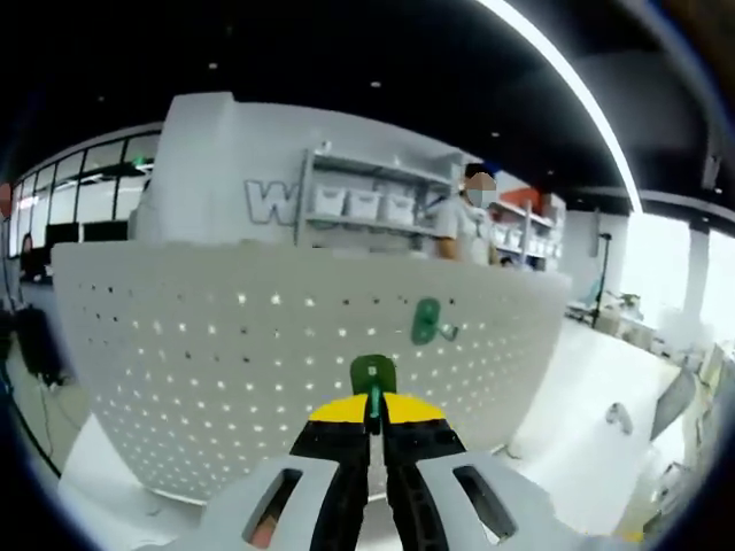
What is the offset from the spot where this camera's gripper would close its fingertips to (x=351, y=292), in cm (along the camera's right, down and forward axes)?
(-1.2, -4.2, 6.1)

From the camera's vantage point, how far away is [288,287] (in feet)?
0.551

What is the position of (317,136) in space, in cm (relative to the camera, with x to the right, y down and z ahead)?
(-58.4, -158.3, 229.8)

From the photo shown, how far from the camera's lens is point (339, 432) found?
0.071 metres

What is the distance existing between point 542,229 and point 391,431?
472.8 cm

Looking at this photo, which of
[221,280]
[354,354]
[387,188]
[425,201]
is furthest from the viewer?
[425,201]

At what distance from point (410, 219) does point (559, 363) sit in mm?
1849

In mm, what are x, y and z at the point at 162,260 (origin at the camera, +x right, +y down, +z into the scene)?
(-151, -15, 129)

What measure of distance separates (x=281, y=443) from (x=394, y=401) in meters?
0.181

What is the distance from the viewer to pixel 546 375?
25.92 inches

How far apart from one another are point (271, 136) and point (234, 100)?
2.254ft

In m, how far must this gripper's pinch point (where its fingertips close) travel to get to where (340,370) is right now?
0.081

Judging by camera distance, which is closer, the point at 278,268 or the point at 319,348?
the point at 278,268

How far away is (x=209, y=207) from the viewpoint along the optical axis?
6.504ft

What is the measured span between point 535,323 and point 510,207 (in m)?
3.268

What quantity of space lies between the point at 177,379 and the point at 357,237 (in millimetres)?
2583

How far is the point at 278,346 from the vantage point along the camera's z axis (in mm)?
174

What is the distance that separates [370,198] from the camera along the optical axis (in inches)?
82.94

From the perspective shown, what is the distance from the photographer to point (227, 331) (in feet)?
0.519

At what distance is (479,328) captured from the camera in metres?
0.246

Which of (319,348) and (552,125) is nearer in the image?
(319,348)

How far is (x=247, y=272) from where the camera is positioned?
155 mm

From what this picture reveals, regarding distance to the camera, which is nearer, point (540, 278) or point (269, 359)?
point (269, 359)

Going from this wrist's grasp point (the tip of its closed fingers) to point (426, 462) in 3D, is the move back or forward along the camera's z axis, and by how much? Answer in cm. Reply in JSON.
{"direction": "back", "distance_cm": 7.2}

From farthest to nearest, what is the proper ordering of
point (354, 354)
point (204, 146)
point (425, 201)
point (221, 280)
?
point (425, 201) > point (204, 146) > point (354, 354) > point (221, 280)

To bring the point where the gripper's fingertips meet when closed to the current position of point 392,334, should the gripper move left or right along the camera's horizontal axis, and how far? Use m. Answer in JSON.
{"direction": "right", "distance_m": 0.021}

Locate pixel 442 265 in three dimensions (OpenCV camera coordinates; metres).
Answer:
(0.063, -0.013, 0.210)
